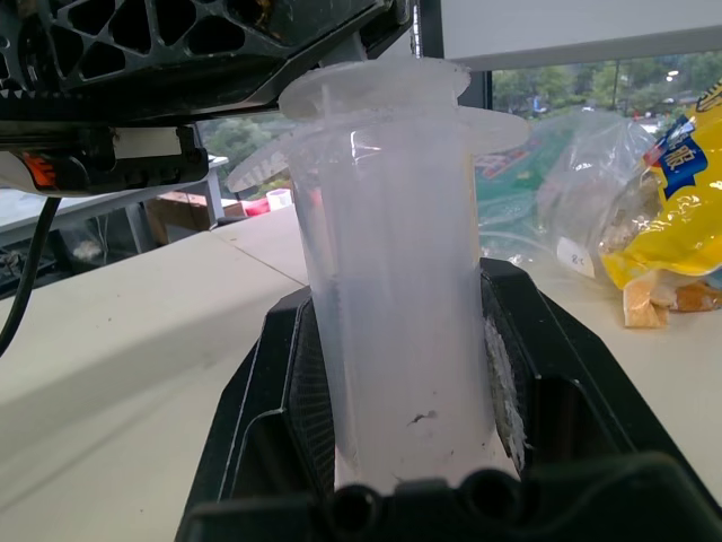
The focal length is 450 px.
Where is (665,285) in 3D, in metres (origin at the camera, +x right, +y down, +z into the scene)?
(0.196, 0.010, 0.279)

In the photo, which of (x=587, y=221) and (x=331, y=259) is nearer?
(x=331, y=259)

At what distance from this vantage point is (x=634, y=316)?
10.80 inches

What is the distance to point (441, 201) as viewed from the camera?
7.7cm

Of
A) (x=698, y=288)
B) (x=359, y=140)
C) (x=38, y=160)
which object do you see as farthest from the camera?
(x=698, y=288)

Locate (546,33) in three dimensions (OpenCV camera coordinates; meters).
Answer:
(0.294, -0.364, 0.679)

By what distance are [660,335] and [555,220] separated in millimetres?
130

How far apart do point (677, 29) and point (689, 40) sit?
0.021m

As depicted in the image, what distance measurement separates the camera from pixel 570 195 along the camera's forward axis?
1.207 ft

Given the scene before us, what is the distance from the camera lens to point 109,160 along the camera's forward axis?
0.104m

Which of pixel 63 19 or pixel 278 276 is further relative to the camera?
pixel 278 276

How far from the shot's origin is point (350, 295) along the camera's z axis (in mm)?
78

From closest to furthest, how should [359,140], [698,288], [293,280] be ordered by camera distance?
[359,140]
[698,288]
[293,280]

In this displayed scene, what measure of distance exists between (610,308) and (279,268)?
10.71 inches

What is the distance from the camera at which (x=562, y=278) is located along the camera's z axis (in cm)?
33.9

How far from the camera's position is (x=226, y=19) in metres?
0.069

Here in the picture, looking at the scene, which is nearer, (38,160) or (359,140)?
(359,140)

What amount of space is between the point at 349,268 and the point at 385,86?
31 millimetres

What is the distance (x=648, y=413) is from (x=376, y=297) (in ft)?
0.140

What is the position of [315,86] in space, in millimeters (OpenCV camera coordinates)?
(-7, -30, 73)

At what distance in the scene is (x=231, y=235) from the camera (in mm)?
502

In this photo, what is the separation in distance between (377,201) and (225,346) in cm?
25.1

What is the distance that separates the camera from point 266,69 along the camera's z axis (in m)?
0.075
